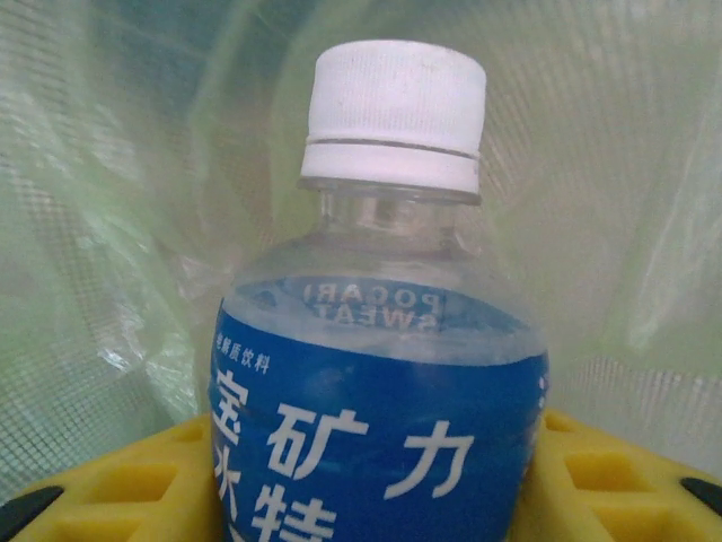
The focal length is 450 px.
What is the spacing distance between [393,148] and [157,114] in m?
0.083

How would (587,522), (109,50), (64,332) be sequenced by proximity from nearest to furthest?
(587,522)
(109,50)
(64,332)

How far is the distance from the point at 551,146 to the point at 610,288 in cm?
4.4

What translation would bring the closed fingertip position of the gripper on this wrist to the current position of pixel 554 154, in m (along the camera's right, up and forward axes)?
(0.048, 0.065, 0.020)

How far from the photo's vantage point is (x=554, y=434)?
78mm

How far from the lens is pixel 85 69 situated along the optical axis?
0.103 meters

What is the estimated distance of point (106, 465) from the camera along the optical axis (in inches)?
2.78

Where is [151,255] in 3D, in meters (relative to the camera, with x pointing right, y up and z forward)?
(-0.074, 0.005, 0.157)

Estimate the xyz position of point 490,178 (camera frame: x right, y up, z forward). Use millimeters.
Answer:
(38, 27, 132)

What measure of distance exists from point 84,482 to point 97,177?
3.46 inches

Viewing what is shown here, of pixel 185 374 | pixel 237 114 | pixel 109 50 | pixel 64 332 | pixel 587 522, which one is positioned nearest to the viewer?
pixel 587 522

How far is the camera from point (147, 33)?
10.2 cm

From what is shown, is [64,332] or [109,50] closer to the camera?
[109,50]

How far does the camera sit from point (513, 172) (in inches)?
4.94

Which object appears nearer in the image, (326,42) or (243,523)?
(243,523)

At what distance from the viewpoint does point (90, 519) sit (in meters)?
0.058

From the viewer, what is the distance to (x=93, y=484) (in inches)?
2.64

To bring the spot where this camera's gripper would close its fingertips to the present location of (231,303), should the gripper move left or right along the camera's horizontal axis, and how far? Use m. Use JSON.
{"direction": "left", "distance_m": 0.022}

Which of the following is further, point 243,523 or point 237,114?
point 237,114

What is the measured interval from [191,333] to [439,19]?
0.527ft

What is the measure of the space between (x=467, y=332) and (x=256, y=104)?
9.3cm

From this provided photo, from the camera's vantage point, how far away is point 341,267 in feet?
0.221

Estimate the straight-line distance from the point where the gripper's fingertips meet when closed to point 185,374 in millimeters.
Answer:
143

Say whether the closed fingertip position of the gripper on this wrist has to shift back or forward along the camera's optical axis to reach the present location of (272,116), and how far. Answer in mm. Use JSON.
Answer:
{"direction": "forward", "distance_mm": 33}

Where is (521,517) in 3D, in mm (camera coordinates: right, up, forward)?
(29, -45, 81)

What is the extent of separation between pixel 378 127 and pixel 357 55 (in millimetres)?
12

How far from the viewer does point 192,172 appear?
0.454 feet
